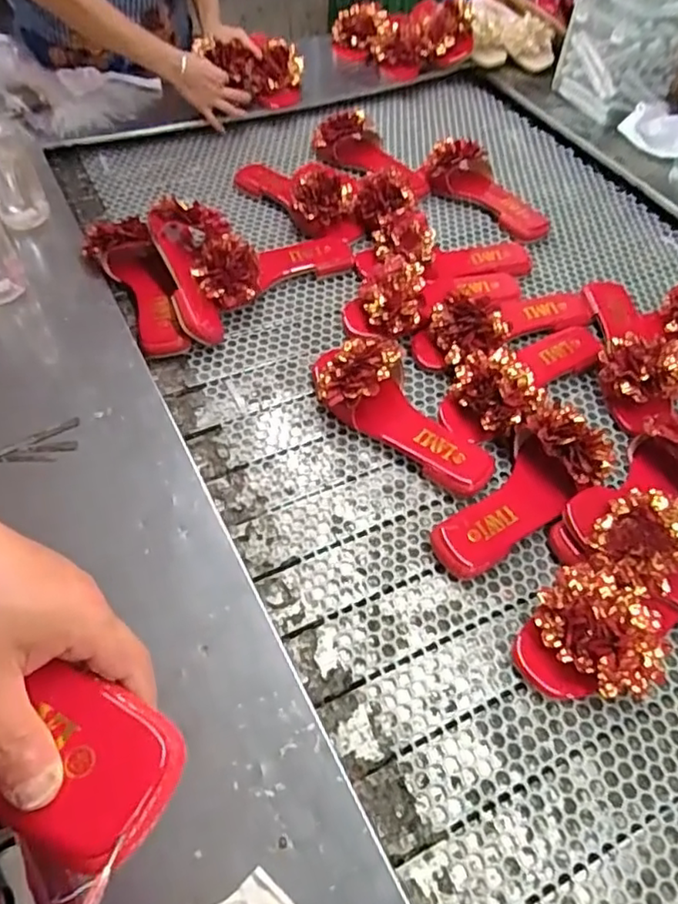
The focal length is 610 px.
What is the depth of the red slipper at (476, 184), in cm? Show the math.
Edges: (426, 156), (549, 226)
Physical size parallel to the image plane ≈ 22.6 cm
Apparent size = sqrt((549 - 426)^2 + (226 - 156)^2) = 142 px
Distance from the camera = focal length * physical size / apparent size = 610 * 22.6 / 142 = 97.1 cm
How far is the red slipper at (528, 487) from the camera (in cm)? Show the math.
Edges: (437, 558), (603, 432)
Physical size parallel to the image plane ≈ 21.6 cm
Apparent size = sqrt((603 - 437)^2 + (558 - 432)^2) = 208 px
Distance from the camera = focal length * physical size / apparent size = 610 * 21.6 / 208 = 63.3 cm
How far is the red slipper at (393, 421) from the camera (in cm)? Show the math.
Edges: (341, 343), (471, 496)
Physical size parallel to the image plane ≈ 22.8 cm
Apparent size = sqrt((471 - 341)^2 + (496 - 343)^2) = 201 px
Distance from the camera = focal length * physical size / apparent size = 610 * 22.8 / 201 = 69.2 cm
